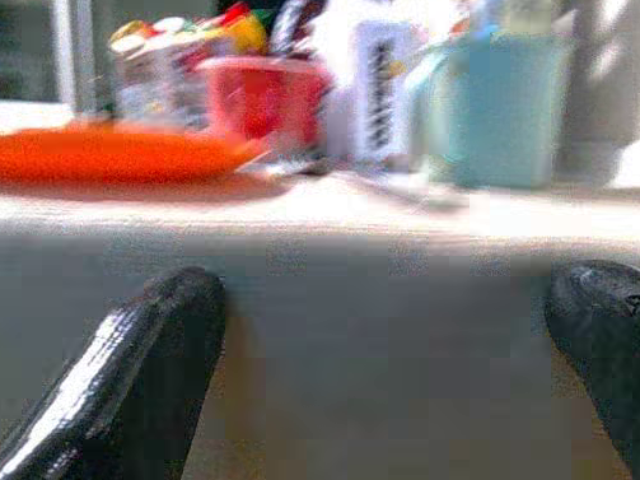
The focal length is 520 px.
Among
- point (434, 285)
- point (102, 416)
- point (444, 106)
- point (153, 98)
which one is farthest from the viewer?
point (153, 98)

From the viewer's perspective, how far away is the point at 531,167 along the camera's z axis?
261 mm

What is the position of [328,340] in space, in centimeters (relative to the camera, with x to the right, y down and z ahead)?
(0.2, 2.0, 10.2)

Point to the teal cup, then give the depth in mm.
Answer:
(494, 108), 249 mm

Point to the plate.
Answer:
(80,152)

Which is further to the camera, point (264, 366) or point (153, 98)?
point (153, 98)

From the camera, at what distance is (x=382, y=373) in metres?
0.10

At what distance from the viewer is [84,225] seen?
104mm

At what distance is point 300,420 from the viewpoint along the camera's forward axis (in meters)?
0.10

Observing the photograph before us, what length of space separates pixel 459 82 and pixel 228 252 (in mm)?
190

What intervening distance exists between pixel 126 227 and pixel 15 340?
0.03 metres

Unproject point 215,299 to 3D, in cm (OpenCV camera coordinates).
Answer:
(-1.9, 1.1, 9.2)

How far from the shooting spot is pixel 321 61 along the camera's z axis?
415 mm

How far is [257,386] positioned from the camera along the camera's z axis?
103mm

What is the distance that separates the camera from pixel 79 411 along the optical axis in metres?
0.06

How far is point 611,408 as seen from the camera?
0.08 m

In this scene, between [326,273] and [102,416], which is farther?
[326,273]

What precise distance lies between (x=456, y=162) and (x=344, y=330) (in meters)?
0.18

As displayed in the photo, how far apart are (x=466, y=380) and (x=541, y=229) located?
3.8cm
